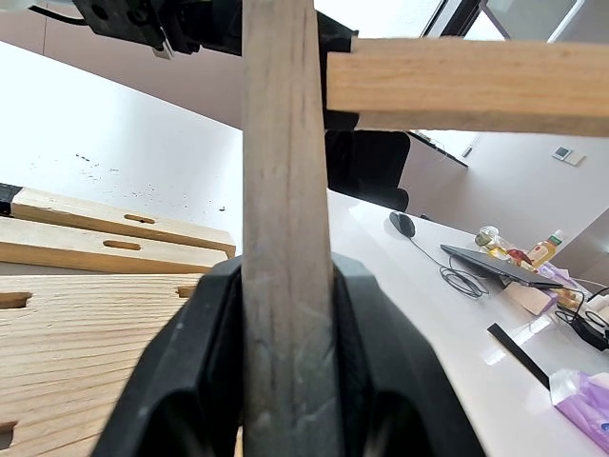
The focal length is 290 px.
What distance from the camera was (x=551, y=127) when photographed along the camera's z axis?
101 mm

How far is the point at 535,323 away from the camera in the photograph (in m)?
0.71

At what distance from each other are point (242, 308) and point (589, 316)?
4.313 ft

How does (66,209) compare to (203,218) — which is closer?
(66,209)

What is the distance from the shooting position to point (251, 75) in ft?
0.30

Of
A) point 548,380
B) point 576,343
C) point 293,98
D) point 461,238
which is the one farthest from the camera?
point 461,238

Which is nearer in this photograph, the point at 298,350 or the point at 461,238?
the point at 298,350

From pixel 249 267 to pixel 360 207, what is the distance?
0.76 metres

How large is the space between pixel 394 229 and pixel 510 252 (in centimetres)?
58.4

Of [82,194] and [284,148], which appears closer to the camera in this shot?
[284,148]

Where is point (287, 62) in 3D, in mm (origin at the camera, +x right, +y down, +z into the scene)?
(-3, -59, 93)

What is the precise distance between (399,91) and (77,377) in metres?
0.22

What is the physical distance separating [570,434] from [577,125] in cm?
53.4

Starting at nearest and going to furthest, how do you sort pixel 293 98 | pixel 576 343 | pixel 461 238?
pixel 293 98
pixel 576 343
pixel 461 238

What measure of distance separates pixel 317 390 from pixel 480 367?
1.593 feet

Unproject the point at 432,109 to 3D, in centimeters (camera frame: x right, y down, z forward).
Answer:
(4.6, -4.6, 9.7)

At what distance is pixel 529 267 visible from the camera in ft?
3.26

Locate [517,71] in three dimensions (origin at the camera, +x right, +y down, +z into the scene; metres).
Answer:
(0.074, -0.058, 0.096)

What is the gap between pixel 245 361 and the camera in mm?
72

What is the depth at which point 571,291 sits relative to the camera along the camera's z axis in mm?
976

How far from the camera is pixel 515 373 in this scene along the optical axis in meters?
0.47

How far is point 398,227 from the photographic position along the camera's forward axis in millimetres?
803

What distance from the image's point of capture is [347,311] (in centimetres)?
6.7
